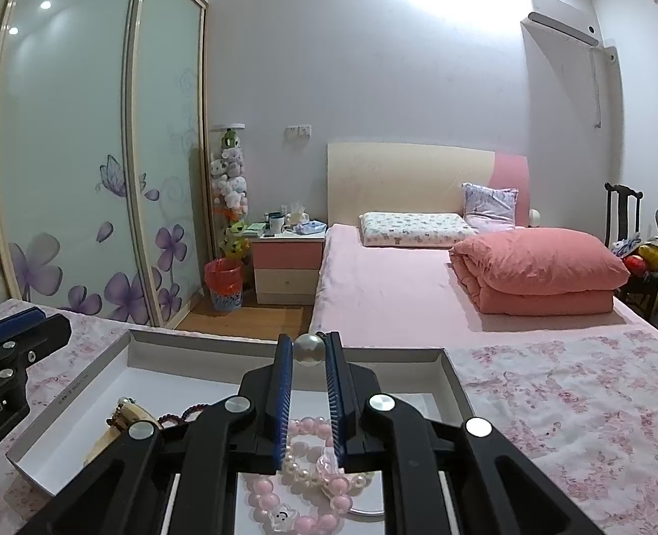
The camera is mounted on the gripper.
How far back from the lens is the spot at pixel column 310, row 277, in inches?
Roughly 76.2 inches.
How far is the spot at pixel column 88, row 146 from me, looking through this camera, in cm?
Roughly 96.7 centimeters from the viewpoint.
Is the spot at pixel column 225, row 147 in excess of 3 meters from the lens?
no
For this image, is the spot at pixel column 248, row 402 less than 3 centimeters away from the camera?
no
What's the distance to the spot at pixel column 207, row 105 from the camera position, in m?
Estimated at 1.938 meters.
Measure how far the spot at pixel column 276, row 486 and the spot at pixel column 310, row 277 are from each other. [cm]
Just about 176.7 centimeters.
